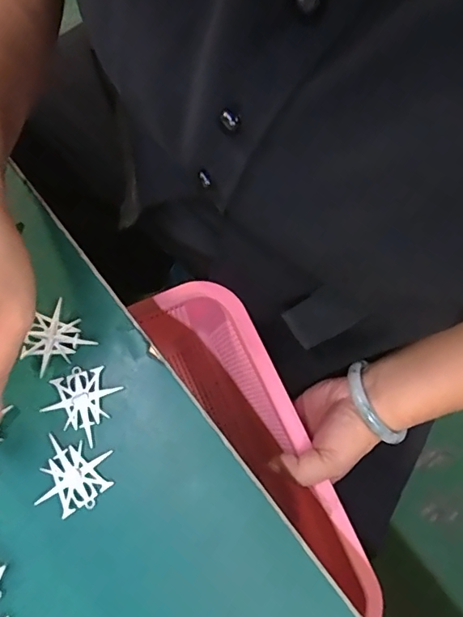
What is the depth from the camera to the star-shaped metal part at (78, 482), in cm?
23.4
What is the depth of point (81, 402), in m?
0.241
